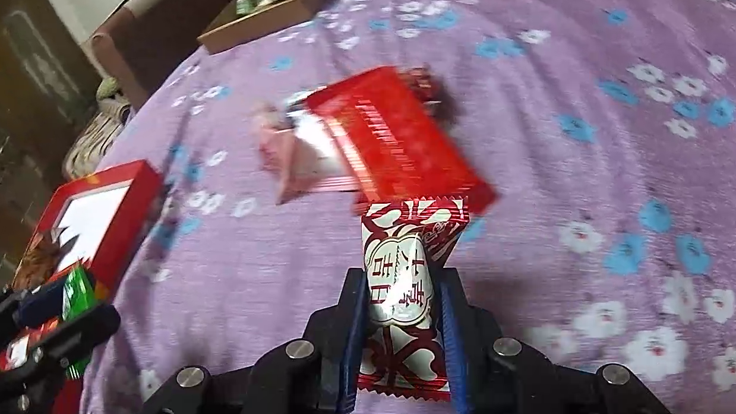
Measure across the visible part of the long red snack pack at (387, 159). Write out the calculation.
Actual size ≈ 5.0 cm
Endpoints: (360, 182), (434, 122)
Size in the image = √((434 − 360)² + (182 − 122)²) = 95 px
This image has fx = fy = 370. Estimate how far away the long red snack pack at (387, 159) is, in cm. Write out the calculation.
Depth = focal length × actual size / size in the image = 370 × 5.0 / 95 = 19.5 cm
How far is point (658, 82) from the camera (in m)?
0.197
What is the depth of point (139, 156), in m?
0.352
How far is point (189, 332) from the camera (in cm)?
18.3
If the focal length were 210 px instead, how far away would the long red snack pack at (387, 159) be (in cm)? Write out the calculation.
Depth = focal length × actual size / size in the image = 210 × 5.0 / 95 = 11.1 cm
